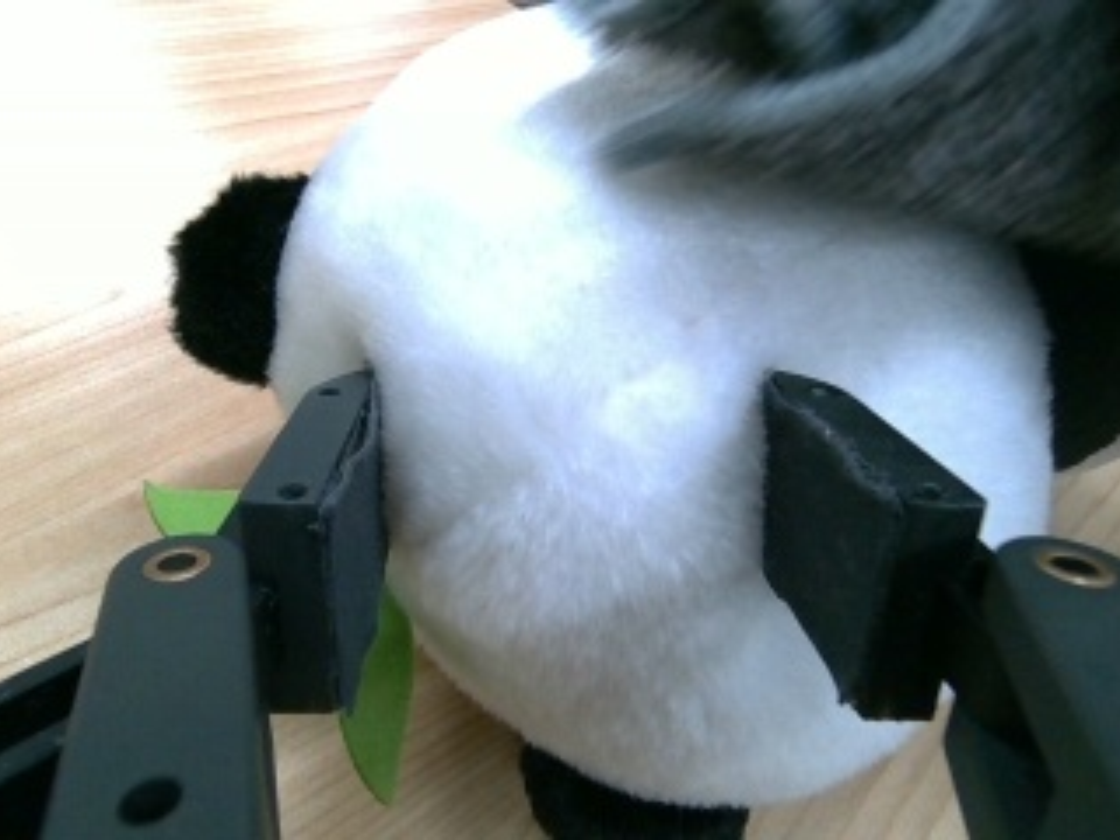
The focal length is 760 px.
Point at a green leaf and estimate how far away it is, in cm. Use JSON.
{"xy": [372, 726], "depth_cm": 14.1}
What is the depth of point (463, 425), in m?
0.102
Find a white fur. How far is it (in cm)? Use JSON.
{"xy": [572, 302], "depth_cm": 10.7}
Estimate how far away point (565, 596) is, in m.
0.107
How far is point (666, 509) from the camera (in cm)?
10.3
